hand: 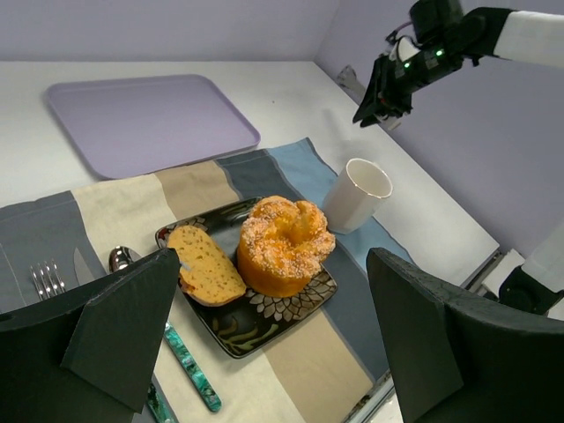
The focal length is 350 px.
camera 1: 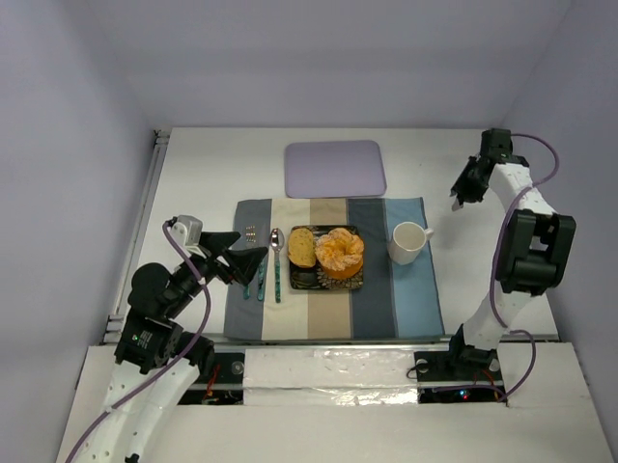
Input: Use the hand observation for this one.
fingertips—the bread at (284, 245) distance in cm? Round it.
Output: Straight-line range from the fingertips to the bread at (284, 245): 28 cm.
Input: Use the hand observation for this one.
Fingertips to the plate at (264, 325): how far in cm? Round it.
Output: Measured at the fingertips, my distance to the plate at (264, 325) is 29 cm.
